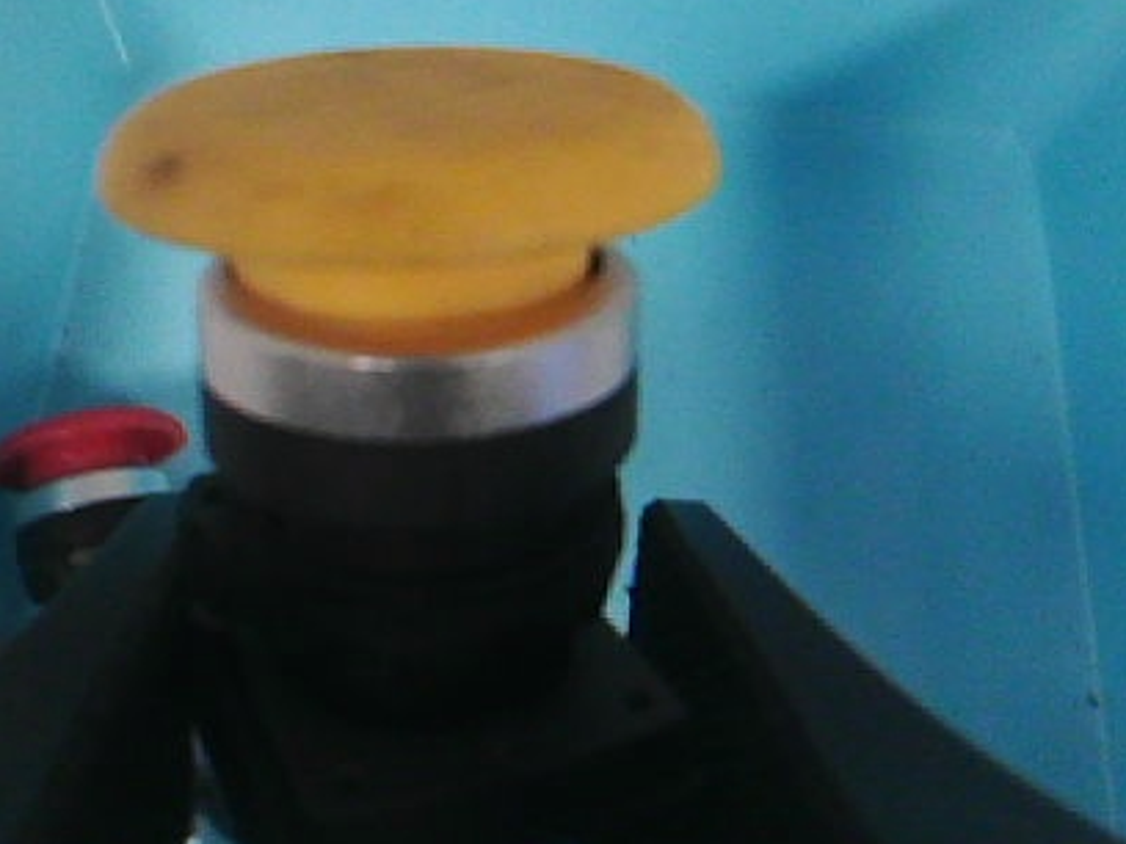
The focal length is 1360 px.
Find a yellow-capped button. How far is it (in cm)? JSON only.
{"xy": [384, 183], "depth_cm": 8.5}
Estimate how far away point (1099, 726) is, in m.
0.266
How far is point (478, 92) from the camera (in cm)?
10.2
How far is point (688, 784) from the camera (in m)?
0.098
